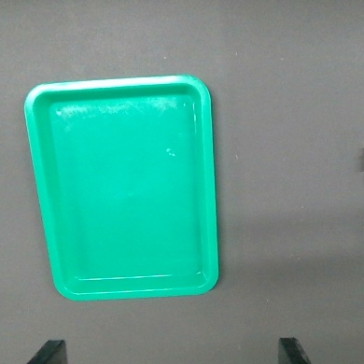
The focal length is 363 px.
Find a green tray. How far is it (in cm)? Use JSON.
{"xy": [123, 185], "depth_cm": 56.4}
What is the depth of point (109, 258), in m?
0.595
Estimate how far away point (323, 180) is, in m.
0.565
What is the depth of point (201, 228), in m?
0.577
